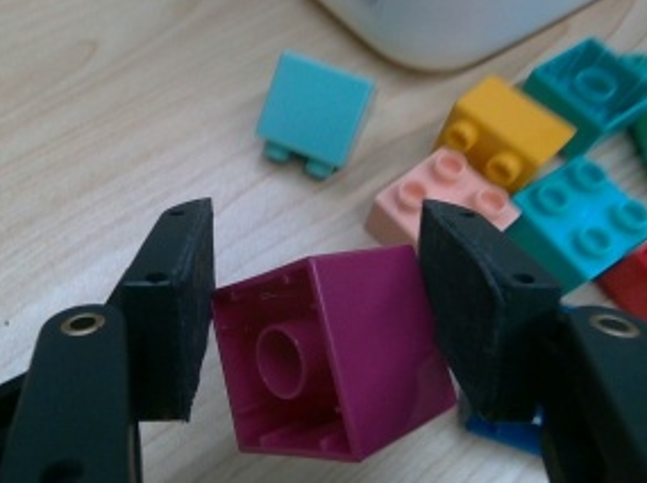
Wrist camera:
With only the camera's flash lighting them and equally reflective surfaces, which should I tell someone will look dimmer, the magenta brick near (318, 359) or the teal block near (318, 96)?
The teal block
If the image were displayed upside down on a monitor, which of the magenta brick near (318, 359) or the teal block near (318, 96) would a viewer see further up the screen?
The magenta brick
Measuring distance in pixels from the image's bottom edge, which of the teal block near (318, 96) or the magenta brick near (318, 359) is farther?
The teal block
